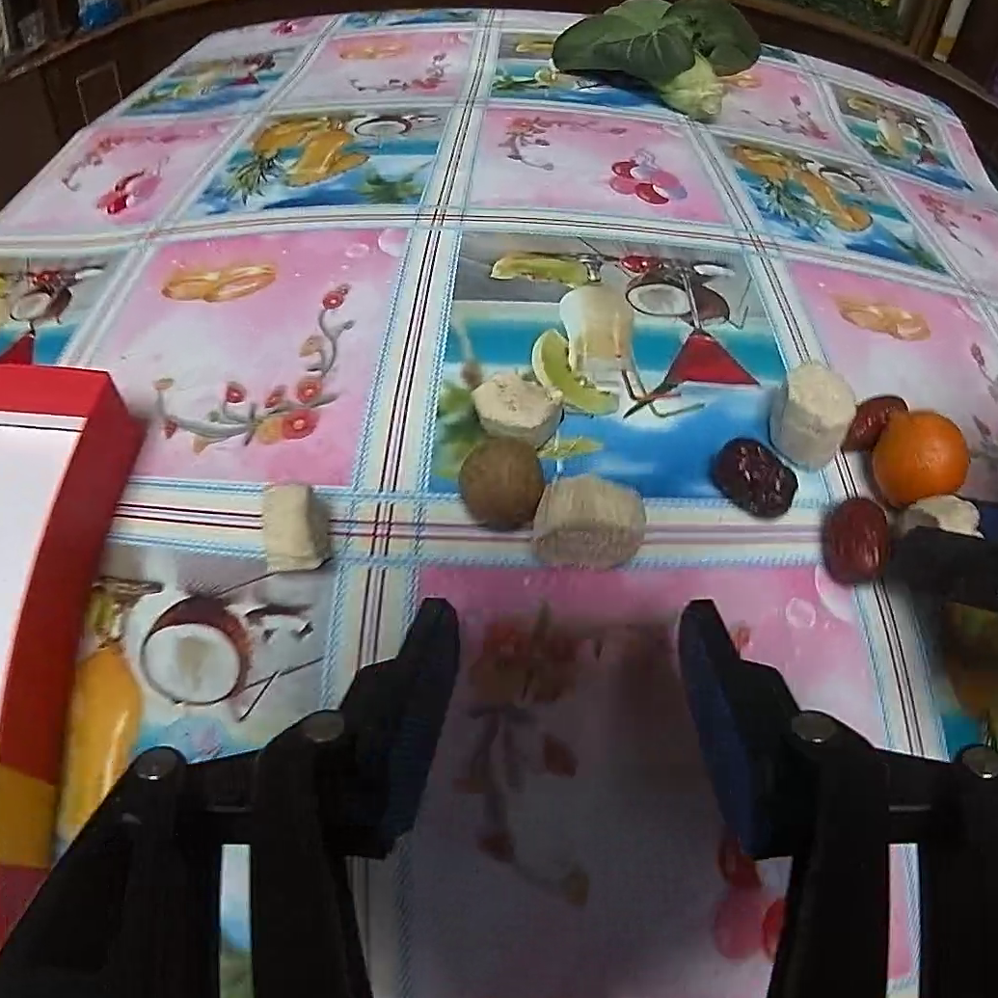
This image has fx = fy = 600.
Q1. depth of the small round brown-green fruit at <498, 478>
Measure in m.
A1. approx. 0.146 metres

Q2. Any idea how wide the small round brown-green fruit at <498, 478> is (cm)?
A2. approx. 2.2 centimetres

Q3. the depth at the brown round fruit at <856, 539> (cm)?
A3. approx. 15.4 centimetres

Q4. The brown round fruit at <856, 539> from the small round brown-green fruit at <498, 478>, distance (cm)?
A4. approx. 10.1 centimetres

